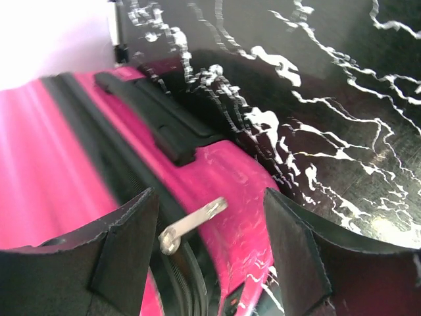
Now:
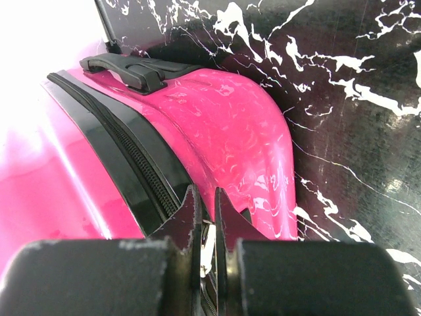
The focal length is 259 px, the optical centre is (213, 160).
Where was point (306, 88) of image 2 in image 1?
[311, 201]
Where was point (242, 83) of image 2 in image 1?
[258, 172]
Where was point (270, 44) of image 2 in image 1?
[294, 158]
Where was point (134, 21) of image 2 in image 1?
[158, 52]
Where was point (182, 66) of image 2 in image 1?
[207, 132]
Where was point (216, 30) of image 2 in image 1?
[247, 118]
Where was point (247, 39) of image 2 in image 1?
[274, 143]
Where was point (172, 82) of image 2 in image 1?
[200, 155]
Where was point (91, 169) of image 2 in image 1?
hidden
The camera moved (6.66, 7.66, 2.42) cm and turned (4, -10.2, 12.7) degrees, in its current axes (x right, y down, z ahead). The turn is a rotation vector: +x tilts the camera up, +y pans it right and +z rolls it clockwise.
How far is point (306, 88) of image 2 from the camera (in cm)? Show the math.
Match in image 1: (311, 201)
Lens distortion: small
Without the rotation = (311, 201) rotated by (-4, 10.2, -12.7) degrees = (379, 194)
Parallax in y = 194 - 88 = 106 px
Pixels from centre = 194 - 160 = 34 px
Depth = (focal length * move down - pixels from centre * move ahead) / parallax = (259 * 7.66 - 34 * 2.42) / 106 = (1983.94 - 82.28) / 106 = 1901.66 / 106 = 17.9 cm
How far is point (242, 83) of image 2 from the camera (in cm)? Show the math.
Match in image 1: (258, 172)
Lens distortion: small
Without the rotation = (258, 172) rotated by (-4, 10.2, -12.7) degrees = (311, 175)
Parallax in y = 175 - 83 = 92 px
Pixels from centre = 175 - 160 = 15 px
Depth = (focal length * move down - pixels from centre * move ahead) / parallax = (259 * 7.66 - 15 * 2.42) / 92 = (1983.94 - 36.3) / 92 = 1947.64 / 92 = 21.2 cm
